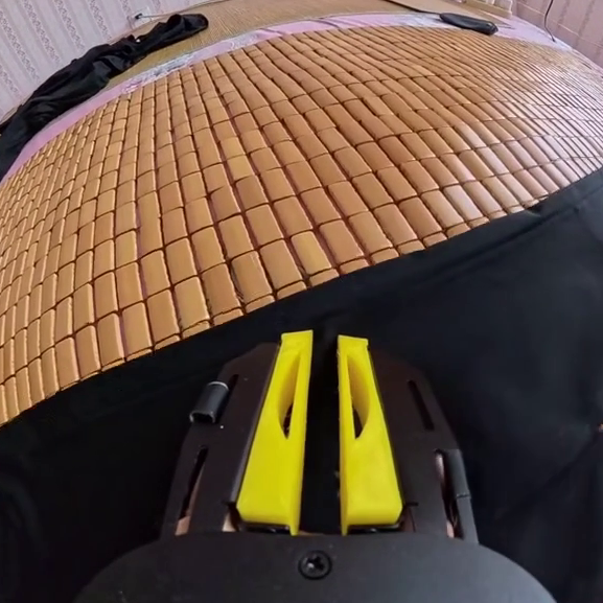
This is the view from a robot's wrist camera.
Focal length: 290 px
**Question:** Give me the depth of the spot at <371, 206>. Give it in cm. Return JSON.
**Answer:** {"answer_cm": 25.2}

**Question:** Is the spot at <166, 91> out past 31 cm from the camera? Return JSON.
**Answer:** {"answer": true}

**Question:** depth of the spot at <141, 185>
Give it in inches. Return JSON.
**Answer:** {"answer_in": 12.0}

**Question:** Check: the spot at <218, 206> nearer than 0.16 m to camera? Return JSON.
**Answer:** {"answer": false}

